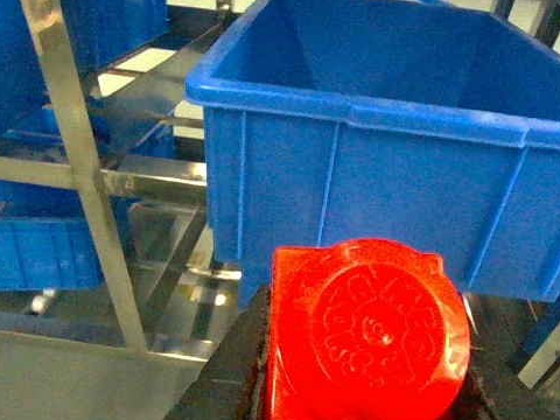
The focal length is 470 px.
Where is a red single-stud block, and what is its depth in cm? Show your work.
Pixel: (370, 352)
Opposite edges: (271, 334), (469, 343)
Apparent size = √((469 − 271)² + (343 − 334)²) = 198 px
Physical size ≈ 3.0 cm
Distance = focal length × physical size / apparent size = 470 × 3.0 / 198 = 7.1 cm
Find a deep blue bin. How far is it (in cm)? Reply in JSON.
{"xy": [459, 154], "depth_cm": 33.2}
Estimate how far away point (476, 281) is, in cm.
40.5
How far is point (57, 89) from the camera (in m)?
0.474
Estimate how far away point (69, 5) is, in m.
0.443
